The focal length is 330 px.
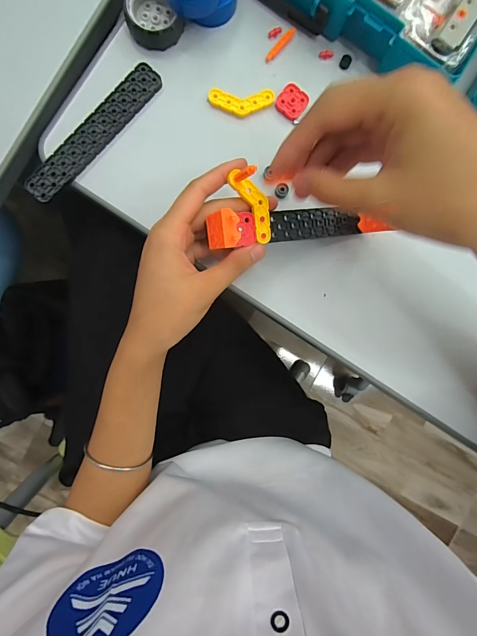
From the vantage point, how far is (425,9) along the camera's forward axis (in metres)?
0.28

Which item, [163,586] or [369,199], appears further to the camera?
[163,586]

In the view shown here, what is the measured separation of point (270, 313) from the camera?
0.31 meters

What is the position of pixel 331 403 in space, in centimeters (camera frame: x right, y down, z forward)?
(26.5, 24.2, 93.0)

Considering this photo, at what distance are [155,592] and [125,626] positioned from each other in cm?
2.1

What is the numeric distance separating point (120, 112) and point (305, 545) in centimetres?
38.0

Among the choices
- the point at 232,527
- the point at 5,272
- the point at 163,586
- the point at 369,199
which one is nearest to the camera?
the point at 369,199

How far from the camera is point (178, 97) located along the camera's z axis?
0.29m

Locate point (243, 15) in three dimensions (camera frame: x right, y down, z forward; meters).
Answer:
(0.005, -0.274, 0.296)

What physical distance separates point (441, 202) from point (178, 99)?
0.807 feet

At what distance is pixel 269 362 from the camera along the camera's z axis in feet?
1.51

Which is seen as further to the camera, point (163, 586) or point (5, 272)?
point (5, 272)

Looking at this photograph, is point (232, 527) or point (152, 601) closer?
point (152, 601)

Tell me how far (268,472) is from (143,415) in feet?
0.49

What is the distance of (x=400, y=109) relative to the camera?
0.15m

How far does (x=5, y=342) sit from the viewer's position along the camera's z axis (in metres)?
0.53

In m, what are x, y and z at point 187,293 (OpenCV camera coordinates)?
(-0.037, -0.018, 0.238)

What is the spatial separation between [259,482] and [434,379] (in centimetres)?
20.1

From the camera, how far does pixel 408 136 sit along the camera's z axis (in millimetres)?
154

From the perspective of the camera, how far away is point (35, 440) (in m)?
0.90

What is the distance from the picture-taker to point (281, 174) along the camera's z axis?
0.22 meters

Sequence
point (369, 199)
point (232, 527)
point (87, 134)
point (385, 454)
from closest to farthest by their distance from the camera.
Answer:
point (369, 199), point (232, 527), point (87, 134), point (385, 454)

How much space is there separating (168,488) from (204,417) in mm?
135
